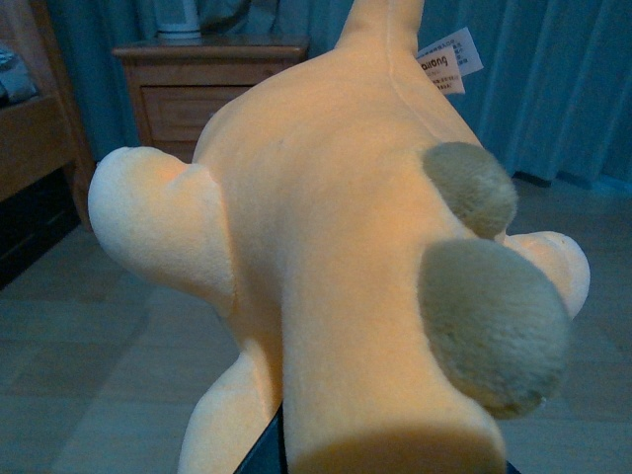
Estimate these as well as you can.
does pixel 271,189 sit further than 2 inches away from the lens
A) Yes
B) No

A

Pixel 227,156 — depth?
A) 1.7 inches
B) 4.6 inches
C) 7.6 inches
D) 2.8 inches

B

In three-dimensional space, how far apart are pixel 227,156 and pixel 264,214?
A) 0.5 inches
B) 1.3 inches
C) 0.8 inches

B

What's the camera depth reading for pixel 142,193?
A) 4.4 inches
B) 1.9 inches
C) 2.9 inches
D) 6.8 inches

A

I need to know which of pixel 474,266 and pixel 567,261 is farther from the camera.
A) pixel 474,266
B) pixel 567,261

B

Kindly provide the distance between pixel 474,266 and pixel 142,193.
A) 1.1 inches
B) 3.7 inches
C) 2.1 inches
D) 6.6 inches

B

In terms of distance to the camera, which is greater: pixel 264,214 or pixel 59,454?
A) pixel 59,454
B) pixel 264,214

A

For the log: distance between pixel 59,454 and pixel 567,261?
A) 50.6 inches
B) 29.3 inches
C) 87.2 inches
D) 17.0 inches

B

